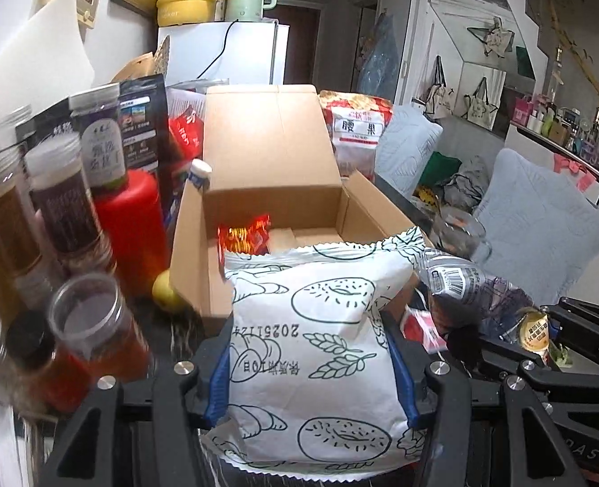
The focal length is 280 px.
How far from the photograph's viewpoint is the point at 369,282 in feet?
0.293

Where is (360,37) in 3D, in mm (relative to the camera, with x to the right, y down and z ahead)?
(671, -2352, 2437)

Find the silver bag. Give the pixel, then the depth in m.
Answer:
(475, 293), 0.101 m

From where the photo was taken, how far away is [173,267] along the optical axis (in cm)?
22.4

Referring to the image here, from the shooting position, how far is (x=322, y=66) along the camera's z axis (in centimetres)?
315.5

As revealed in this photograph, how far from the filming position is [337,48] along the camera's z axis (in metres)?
2.812

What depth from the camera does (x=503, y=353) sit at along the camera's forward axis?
0.096 meters

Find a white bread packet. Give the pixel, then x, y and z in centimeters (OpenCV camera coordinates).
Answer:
(314, 356), at (0.4, 3.4, 7.8)

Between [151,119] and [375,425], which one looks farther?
[151,119]

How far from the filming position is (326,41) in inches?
115.35

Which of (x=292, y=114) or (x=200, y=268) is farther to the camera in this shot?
(x=292, y=114)

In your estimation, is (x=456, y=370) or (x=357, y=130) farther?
(x=357, y=130)

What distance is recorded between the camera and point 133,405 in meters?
0.062

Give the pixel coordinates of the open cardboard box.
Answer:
(274, 190)

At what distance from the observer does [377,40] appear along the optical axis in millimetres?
1794

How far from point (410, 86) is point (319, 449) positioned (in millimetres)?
2236

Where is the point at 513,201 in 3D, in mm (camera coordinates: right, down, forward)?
(624, -123, 617)

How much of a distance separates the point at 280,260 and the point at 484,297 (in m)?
0.093

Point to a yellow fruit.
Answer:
(166, 290)

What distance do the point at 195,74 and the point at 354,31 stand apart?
267.7cm

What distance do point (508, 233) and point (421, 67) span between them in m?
1.697

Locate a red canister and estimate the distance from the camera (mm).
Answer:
(131, 226), 268 mm

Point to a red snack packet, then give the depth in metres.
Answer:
[245, 238], 0.405 metres
